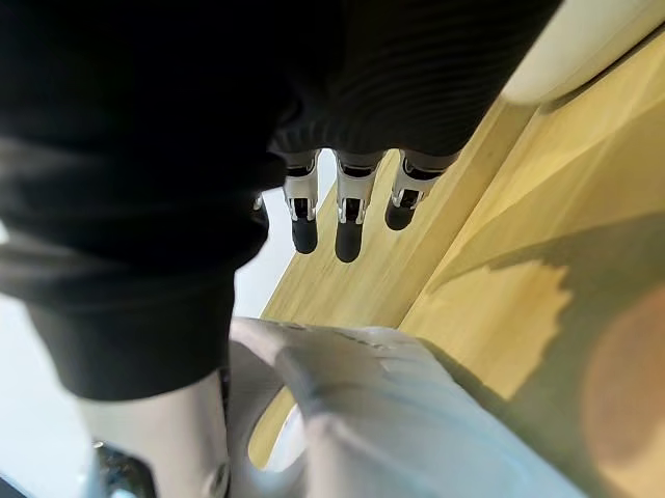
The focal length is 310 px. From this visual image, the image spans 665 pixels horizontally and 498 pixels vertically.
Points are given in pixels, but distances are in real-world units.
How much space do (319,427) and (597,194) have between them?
0.10 metres

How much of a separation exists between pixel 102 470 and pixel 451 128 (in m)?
0.10

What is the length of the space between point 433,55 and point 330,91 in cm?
1.8

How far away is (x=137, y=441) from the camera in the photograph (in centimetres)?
5.9

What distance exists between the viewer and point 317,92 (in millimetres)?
56

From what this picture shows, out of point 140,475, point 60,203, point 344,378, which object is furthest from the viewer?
point 344,378

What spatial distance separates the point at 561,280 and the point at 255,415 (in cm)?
9.5

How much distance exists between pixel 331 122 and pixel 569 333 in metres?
0.07

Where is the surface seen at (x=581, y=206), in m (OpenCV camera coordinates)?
(0.080, -0.016, 0.096)

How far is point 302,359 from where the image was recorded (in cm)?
9.4

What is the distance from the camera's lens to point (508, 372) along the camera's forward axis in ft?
0.27

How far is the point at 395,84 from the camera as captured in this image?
0.190ft

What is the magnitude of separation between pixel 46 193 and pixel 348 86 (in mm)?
50

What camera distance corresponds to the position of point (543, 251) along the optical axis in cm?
10.0

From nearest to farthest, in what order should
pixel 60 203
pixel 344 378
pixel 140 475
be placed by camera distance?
pixel 60 203, pixel 140 475, pixel 344 378

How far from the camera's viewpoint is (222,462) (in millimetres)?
70

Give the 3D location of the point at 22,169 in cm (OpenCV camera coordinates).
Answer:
(-3.9, -1.2, 3.9)

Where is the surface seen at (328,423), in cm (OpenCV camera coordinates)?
(0.1, 3.9, 7.5)

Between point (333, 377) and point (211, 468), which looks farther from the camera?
point (333, 377)

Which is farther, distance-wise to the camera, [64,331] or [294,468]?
[294,468]

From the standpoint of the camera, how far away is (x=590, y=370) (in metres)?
0.06

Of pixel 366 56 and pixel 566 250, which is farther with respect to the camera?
pixel 566 250

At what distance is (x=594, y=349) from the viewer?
6.5 cm
